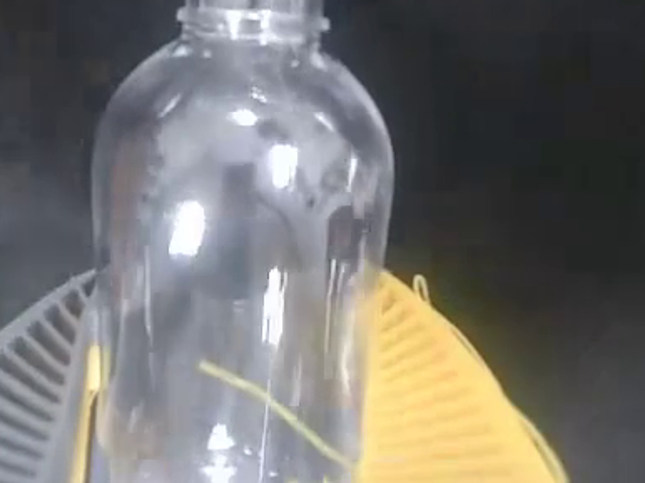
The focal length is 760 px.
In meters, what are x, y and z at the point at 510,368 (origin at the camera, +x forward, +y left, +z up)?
(0.164, -0.038, -0.026)

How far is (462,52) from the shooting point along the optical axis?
12.7cm

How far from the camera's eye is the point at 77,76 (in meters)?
0.120

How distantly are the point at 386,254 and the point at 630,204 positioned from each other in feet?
0.146

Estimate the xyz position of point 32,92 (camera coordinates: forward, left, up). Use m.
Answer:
(0.120, 0.048, 0.024)

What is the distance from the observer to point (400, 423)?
99 millimetres

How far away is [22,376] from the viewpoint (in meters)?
0.097

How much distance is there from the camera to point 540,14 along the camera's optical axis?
12.6cm

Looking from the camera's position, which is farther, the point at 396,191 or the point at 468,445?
the point at 396,191

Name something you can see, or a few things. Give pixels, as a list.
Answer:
- clear bottle (239, 209)

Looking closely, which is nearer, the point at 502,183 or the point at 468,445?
the point at 468,445

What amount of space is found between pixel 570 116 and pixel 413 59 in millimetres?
30

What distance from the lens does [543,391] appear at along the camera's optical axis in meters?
0.168

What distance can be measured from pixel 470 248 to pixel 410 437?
0.058 meters

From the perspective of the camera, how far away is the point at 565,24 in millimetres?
127

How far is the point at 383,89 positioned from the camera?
0.421 feet

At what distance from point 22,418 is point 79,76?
56 mm

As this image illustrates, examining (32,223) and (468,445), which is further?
(32,223)
